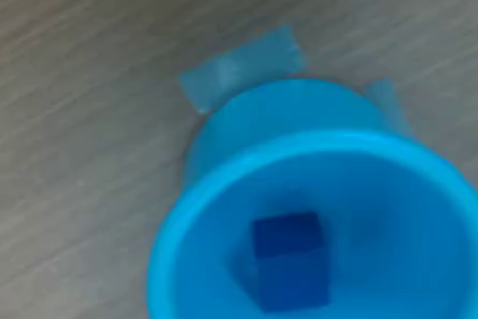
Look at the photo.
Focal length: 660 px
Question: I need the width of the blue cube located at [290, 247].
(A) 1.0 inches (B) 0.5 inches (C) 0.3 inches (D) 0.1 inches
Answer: A

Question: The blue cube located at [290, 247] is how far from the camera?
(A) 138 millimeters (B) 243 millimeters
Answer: B

